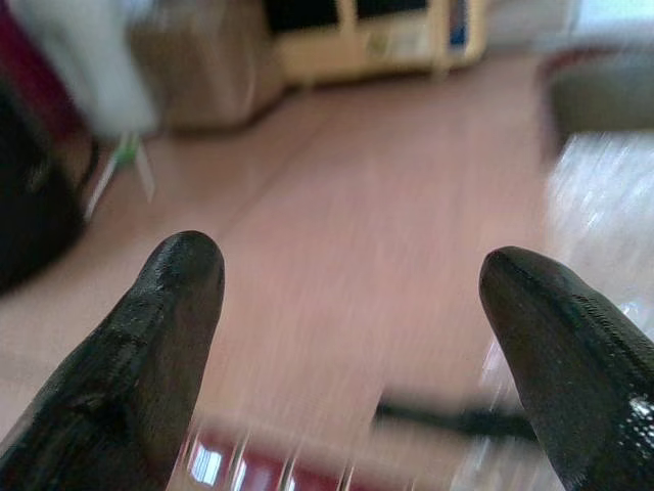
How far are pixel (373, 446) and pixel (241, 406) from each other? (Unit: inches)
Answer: About 2.2 in
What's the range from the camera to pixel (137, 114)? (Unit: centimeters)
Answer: About 43.5 cm
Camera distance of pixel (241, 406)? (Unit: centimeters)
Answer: About 16.8 cm
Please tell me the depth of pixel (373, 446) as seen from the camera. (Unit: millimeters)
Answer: About 143 mm
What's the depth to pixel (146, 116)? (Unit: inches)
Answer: About 17.2 in
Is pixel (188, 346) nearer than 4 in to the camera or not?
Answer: Yep
